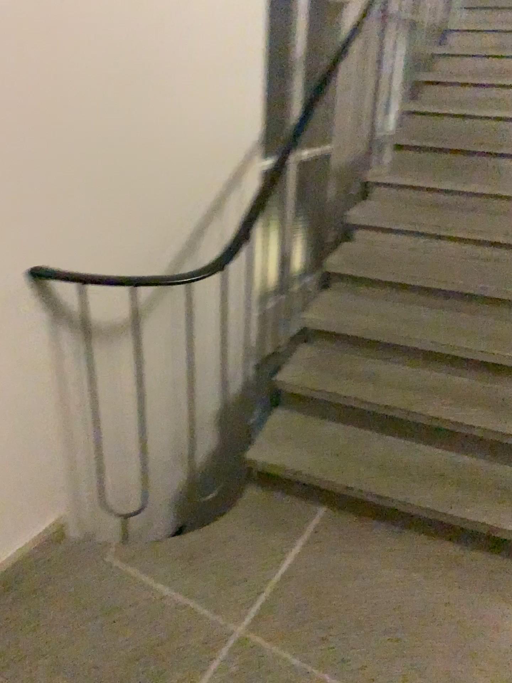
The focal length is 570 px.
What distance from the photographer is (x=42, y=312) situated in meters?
1.60

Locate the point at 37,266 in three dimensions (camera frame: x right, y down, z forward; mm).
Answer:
(-591, -182, 1540)

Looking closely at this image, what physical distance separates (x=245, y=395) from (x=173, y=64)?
5.15 ft

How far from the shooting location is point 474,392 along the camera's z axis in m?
2.19

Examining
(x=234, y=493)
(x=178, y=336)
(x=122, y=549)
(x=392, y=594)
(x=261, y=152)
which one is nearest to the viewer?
(x=392, y=594)

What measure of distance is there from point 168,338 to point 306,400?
640 mm

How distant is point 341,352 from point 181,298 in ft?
2.37

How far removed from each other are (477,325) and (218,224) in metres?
1.17

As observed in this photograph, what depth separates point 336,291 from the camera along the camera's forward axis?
2.57m

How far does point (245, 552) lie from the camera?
184cm

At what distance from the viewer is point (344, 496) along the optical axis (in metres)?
2.04

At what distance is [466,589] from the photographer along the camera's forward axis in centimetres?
174

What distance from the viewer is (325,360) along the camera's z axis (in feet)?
7.85

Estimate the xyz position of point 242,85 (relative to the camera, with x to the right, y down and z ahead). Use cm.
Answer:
(-5, -98, 224)

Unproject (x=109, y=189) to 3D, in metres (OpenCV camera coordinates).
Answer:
(-0.44, -0.44, 1.72)

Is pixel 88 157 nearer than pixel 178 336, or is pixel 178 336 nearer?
pixel 88 157

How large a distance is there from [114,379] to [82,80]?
940 mm

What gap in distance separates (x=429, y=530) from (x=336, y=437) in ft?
1.51

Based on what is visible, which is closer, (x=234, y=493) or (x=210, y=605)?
(x=210, y=605)

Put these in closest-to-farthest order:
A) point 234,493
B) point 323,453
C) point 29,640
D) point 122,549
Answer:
1. point 29,640
2. point 122,549
3. point 323,453
4. point 234,493

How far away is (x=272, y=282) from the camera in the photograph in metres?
2.69

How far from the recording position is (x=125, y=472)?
7.04 ft

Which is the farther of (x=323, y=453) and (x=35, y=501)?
(x=323, y=453)
